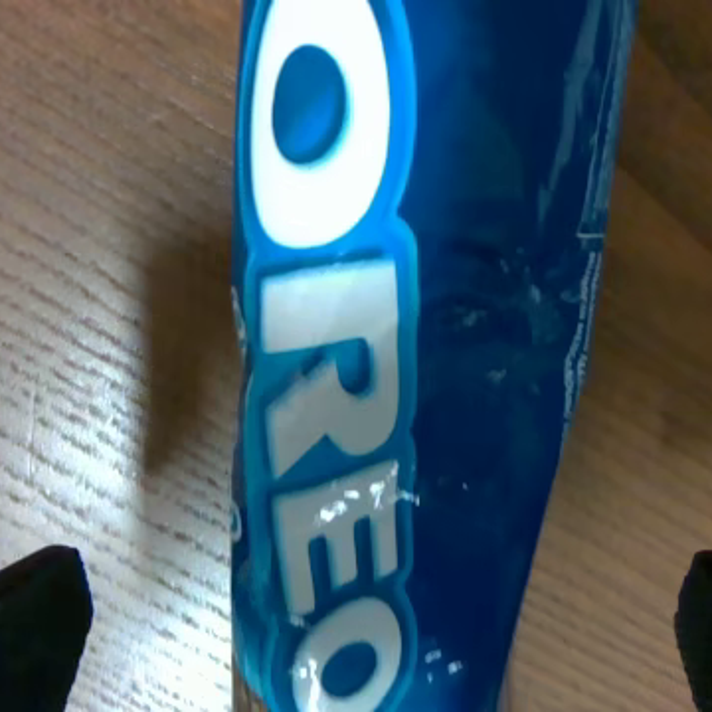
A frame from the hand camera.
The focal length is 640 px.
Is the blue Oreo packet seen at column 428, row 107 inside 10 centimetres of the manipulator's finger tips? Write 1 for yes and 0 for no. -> 1
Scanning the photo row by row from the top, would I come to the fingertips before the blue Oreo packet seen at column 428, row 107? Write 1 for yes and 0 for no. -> 0
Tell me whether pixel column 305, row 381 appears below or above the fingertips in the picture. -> above
